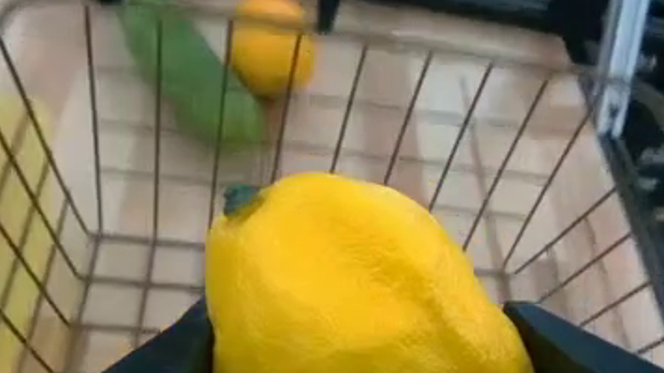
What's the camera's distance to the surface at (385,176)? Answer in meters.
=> Approx. 0.369 meters
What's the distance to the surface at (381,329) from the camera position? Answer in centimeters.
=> Approx. 8.1 centimeters
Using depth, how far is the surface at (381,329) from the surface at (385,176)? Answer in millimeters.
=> Approx. 291 millimeters
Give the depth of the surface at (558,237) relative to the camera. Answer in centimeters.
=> Approx. 36.0 centimeters
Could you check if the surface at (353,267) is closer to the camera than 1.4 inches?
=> No
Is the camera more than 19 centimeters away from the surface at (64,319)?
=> Yes
